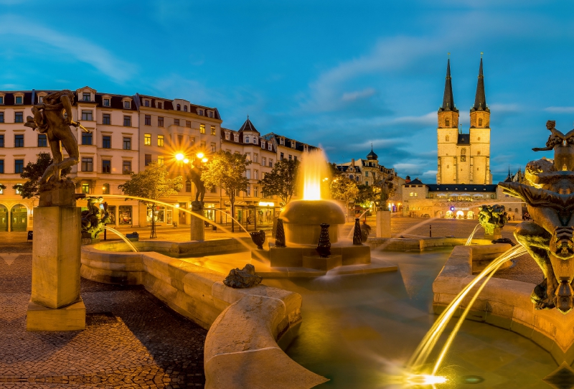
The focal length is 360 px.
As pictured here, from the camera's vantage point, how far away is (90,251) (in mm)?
10961

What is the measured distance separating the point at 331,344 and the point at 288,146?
7254cm

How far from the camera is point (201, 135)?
55938mm

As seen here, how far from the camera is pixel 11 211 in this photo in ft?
151

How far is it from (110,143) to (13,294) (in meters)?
45.4

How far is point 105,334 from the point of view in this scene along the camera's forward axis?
20.0ft

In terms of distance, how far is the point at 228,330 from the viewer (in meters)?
4.39

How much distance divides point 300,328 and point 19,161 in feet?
178

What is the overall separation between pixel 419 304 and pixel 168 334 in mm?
5003

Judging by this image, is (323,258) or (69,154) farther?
(323,258)

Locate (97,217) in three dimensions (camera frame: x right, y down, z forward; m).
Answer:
(-8.12, 1.00, 15.55)

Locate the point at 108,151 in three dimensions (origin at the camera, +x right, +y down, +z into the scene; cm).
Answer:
(-2405, -585, 4900)

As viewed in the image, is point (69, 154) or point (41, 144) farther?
point (41, 144)

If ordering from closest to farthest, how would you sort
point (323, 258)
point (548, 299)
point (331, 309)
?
point (548, 299) → point (331, 309) → point (323, 258)

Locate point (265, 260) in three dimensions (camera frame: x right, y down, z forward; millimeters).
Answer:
(-708, 2195, 12148)

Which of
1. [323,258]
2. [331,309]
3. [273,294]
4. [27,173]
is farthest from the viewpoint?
[27,173]

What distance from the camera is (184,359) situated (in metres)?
5.15

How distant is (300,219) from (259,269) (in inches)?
115

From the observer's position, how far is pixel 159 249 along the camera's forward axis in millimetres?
15188

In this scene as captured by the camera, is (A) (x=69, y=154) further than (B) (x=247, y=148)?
No

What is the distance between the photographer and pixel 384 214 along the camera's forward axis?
63.0 feet

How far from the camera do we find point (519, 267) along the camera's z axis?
1206 cm

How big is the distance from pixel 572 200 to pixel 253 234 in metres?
10.6
